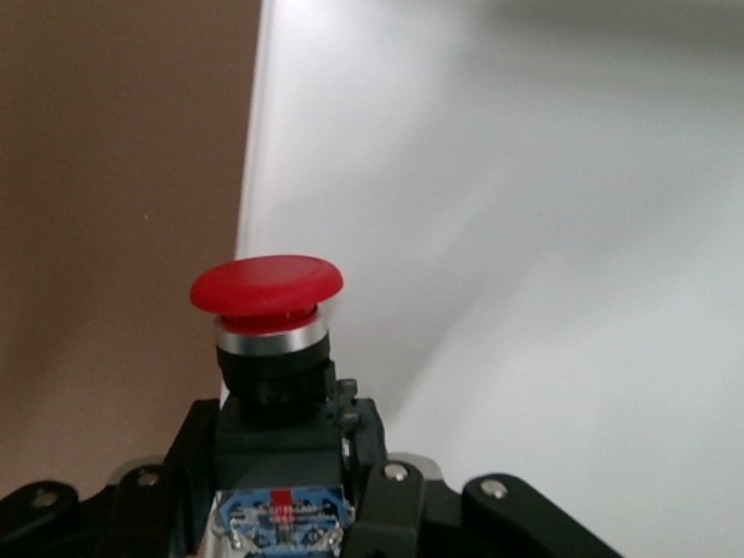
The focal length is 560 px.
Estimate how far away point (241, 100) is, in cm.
32.0
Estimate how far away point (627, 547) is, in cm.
21.3
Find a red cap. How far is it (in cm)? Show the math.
Location: (263, 295)
Edges: (194, 303), (343, 285)
Size in the image = √((343 − 194)² + (303 − 285)²) = 150 px
Real size ≈ 4.0 cm
Depth = focal length × real size ÷ size in the image = 560 × 4.0 ÷ 150 = 14.9 cm
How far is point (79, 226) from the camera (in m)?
0.331
